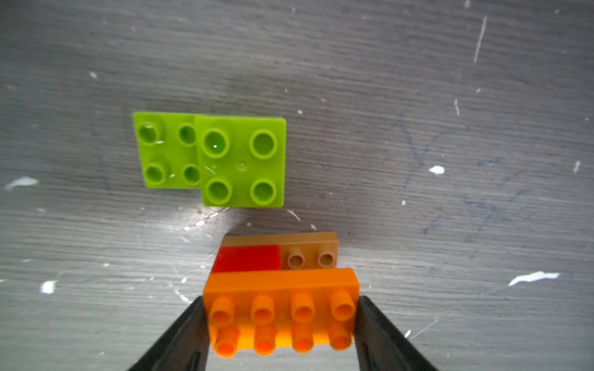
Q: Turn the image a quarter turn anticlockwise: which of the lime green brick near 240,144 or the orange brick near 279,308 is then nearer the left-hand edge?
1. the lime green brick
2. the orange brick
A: 1. the lime green brick
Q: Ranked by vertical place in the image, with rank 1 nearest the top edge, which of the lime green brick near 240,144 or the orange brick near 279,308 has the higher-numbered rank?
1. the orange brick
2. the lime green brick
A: 1. the orange brick
